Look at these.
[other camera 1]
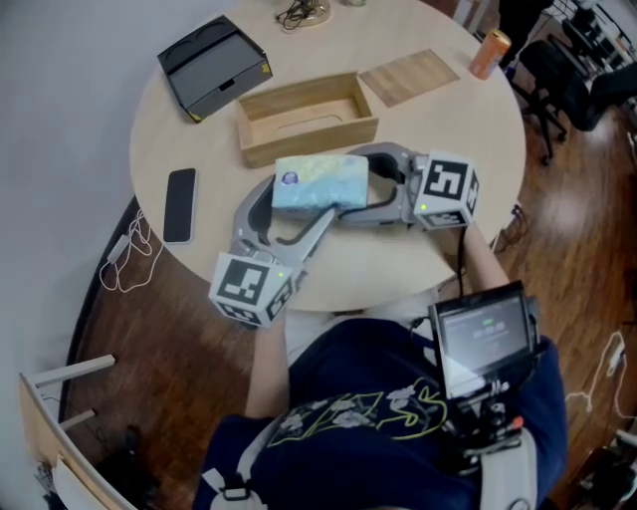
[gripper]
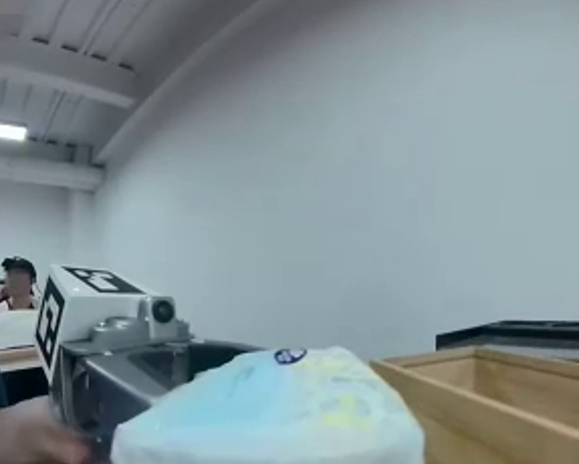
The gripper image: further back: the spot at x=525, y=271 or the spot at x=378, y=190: The spot at x=378, y=190
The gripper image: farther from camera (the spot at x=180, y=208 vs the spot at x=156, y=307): The spot at x=180, y=208
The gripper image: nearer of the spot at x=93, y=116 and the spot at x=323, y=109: The spot at x=323, y=109
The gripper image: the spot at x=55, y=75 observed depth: 215 centimeters
